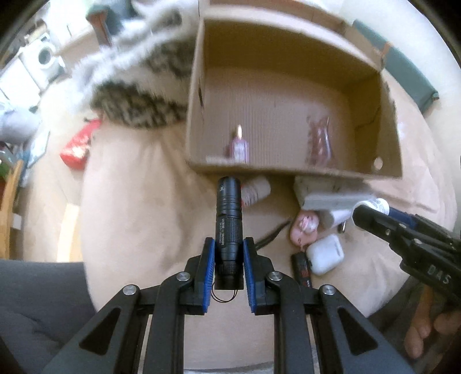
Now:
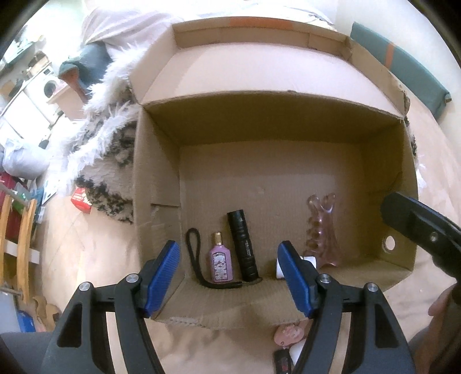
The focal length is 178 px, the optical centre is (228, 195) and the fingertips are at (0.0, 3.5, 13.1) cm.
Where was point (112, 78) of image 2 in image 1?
[162, 7]
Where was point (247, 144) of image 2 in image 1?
[262, 75]
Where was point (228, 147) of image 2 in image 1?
[247, 74]
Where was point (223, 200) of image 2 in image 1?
[242, 108]
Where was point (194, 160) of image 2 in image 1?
[219, 78]
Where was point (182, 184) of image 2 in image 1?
[207, 93]
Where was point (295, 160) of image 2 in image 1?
[298, 91]
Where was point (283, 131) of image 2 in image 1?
[291, 68]
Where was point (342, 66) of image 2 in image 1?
[337, 36]
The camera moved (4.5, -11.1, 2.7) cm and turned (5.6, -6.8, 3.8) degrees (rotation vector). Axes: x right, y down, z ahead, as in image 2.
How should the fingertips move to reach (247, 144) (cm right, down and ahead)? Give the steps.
In image 1: (262, 75)
Lens distortion: too large to triangulate
Depth by eye ≈ 21.7 cm
Right of the camera ≈ 2.3 cm
Down from the camera ≈ -6.5 cm
Offset = (right, down, depth) − fingertips = (2.3, -6.5, 21.7) − (0.0, 3.5, 13.1) = (2.3, -10.0, 8.6) cm
Is that point where the fingertips would close? no
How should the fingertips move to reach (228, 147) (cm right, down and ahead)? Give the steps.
In image 1: (247, 74)
Lens distortion: too large to triangulate
Depth by eye ≈ 21.8 cm
Right of the camera ≈ -0.1 cm
Down from the camera ≈ -6.0 cm
Offset = (right, down, depth) − fingertips = (-0.1, -6.0, 21.8) − (0.0, 3.5, 13.1) = (-0.1, -9.5, 8.7) cm
Is that point where the fingertips would close? no
